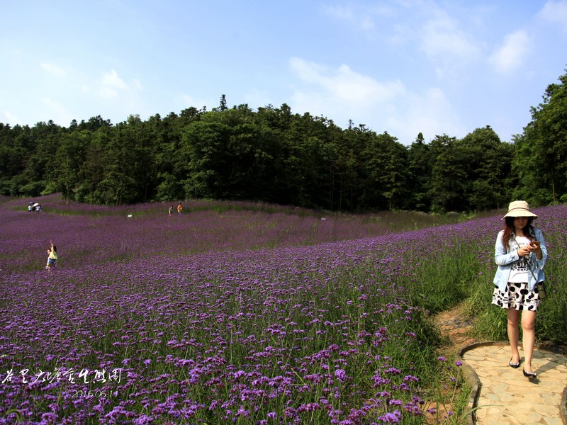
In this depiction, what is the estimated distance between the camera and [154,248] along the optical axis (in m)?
14.1

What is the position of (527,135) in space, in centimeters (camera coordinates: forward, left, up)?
(3215, -2154, 678)

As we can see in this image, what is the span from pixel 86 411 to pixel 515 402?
3299 millimetres

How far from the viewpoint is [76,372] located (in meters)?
3.03

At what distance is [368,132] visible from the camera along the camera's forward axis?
189ft

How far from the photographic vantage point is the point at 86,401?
2505 millimetres

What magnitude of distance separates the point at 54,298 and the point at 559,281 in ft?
22.1

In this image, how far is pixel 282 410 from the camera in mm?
2531

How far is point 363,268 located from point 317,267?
29.7 inches

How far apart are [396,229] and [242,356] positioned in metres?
17.7

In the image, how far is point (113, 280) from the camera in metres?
7.35

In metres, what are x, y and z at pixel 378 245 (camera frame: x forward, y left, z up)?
(8.19, -2.10, -0.73)

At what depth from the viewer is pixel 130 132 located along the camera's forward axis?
3844 centimetres

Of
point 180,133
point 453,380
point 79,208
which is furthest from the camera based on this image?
point 180,133

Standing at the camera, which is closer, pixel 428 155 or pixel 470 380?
pixel 470 380

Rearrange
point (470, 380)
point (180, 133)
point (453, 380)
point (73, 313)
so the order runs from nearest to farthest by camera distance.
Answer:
point (453, 380), point (470, 380), point (73, 313), point (180, 133)

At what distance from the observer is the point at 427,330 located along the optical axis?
14.2 feet

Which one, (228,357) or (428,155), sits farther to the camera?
(428,155)

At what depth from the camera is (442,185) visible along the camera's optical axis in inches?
1851

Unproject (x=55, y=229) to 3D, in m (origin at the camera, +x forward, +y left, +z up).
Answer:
(19.62, 11.73, -0.86)

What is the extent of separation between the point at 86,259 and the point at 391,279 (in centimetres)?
1078

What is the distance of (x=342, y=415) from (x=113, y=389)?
1747 mm

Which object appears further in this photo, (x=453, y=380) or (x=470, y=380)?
(x=470, y=380)
